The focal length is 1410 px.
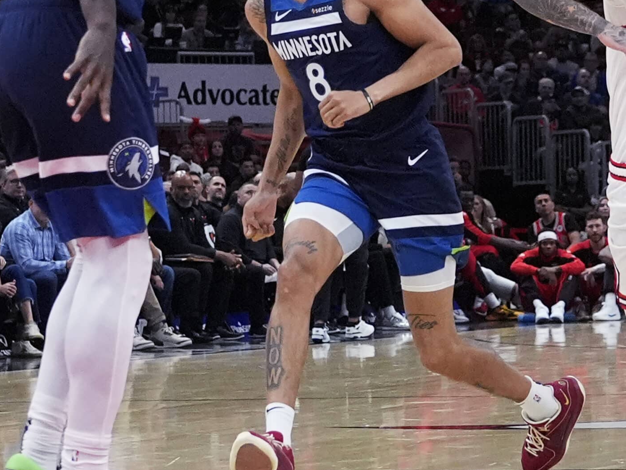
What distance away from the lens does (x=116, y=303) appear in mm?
3592

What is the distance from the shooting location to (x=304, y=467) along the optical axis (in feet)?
17.3

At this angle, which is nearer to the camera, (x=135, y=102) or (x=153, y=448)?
(x=135, y=102)

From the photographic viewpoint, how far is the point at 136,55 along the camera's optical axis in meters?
3.65

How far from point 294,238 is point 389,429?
171cm

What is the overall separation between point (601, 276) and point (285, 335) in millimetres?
12118

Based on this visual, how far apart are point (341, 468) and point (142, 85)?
2.05 m

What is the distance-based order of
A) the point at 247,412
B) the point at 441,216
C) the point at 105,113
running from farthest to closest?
the point at 247,412 > the point at 441,216 > the point at 105,113

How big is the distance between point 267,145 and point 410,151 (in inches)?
563

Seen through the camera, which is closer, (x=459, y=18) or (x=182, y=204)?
(x=182, y=204)

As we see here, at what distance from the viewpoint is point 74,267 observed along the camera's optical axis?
3703 millimetres

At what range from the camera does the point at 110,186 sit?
11.7 ft

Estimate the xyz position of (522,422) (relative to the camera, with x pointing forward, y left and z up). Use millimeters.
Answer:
(6515, -967, -868)

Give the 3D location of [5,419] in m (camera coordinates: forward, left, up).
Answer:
(7.33, 1.56, -0.94)

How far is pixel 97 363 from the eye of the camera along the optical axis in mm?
3553

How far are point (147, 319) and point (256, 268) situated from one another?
146 cm

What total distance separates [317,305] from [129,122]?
35.6 ft

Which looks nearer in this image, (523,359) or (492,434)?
(492,434)

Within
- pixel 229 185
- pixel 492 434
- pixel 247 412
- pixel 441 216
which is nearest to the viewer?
pixel 441 216

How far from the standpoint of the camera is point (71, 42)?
355 cm

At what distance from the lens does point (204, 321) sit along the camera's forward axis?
14.8 meters

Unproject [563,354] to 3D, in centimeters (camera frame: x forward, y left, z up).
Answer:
(1085, -193, -92)

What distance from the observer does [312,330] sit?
14.0 meters
